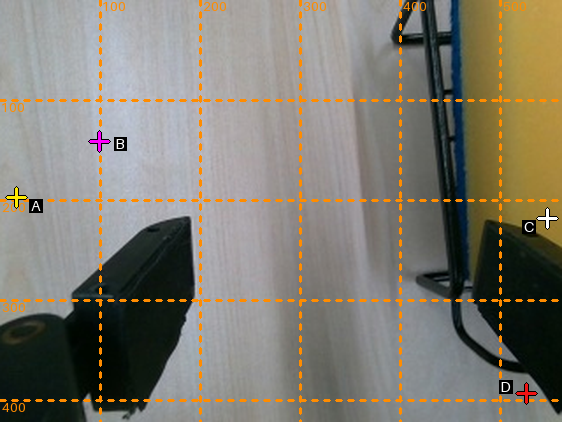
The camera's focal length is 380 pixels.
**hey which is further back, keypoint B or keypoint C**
Keypoint B

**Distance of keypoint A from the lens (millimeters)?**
168 millimeters

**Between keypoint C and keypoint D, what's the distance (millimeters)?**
103 millimeters

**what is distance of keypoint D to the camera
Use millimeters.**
162 millimeters

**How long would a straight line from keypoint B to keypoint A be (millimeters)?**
43 millimeters

